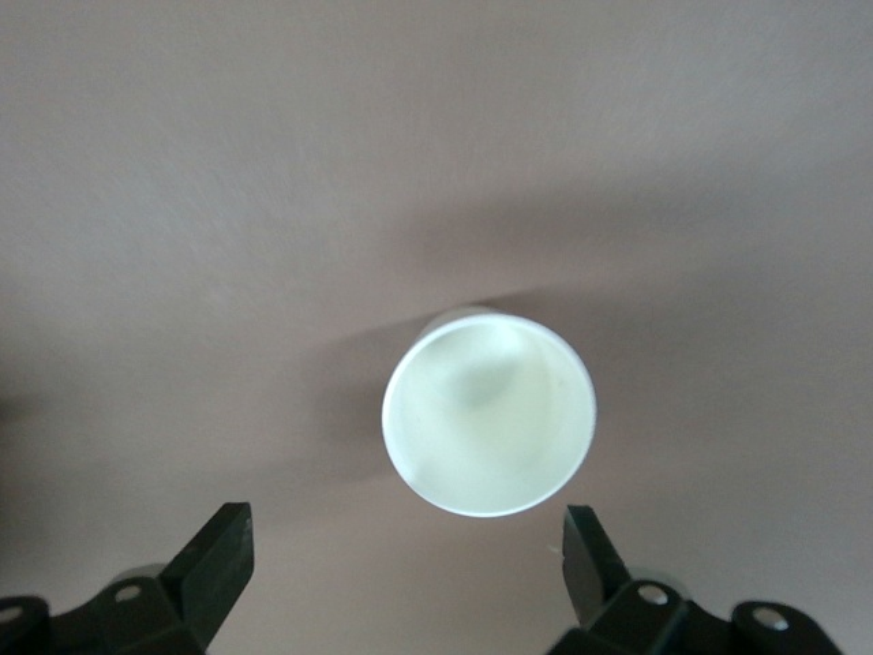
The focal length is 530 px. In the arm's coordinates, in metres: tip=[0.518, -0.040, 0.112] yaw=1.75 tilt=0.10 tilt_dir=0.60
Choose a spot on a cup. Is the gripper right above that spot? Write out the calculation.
Cup: pixel (489, 412)
Where the gripper would land: (409, 486)
Error right in the picture ~ 0.040 m
Error up in the picture ~ 0.001 m
Picture right, in the arm's axes = (cos(yaw), sin(yaw)) = (cos(1.75), sin(1.75)) = (-0.178, 0.984)
Picture up, in the arm's axes = (-sin(yaw), cos(yaw)) = (-0.984, -0.178)
Move = error right * picture right + error up * picture up = 0.040 * (-0.178, 0.984) + 0.001 * (-0.984, -0.178) = (-0.008, 0.039) m
Target = tip + move = (0.518, -0.040) + (-0.008, 0.039) = (0.510, -0.001) m
Distance to move = sqrt((-0.008)**2 + 0.039**2) = 0.040 m
Lined up (within 0.02 m)? 0.040 >= 0.02, so no
